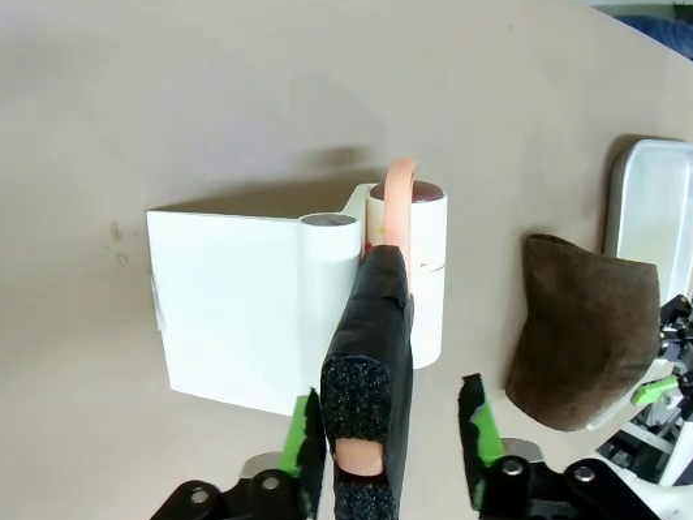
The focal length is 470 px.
- what is distance of the surface at column 464, row 336 to the camera
- 0.371 m
- Which object lies further away from the lens, the surface at column 371, row 205 or the surface at column 164, row 463?
- The surface at column 164, row 463
- What's the depth of the surface at column 668, row 288 in this frame?
- 0.611 m
- How much distance lies between the surface at column 371, row 205 and the surface at column 164, row 463, point to point?
- 0.202 m
- The surface at column 379, row 369 — depth?
- 0.114 m
- Figure out whether the surface at column 119, row 491 or the surface at column 127, row 8 is nearer the camera.
- The surface at column 127, row 8
- Give an estimate of the distance between the surface at column 119, row 491 and the surface at column 127, row 8.
- 0.276 m
